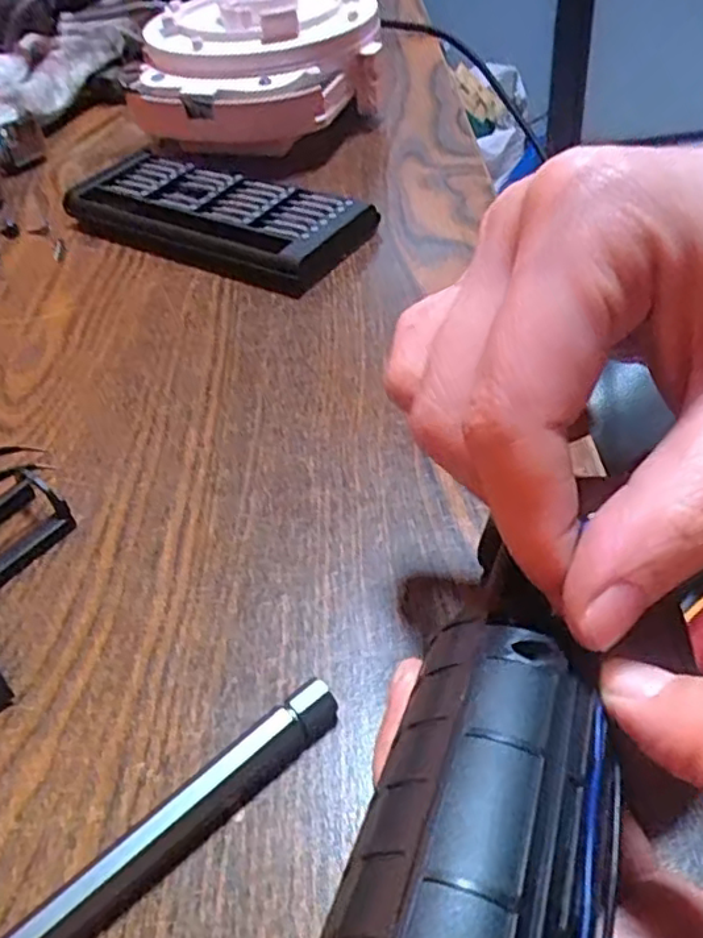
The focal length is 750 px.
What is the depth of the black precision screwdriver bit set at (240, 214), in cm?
38.0
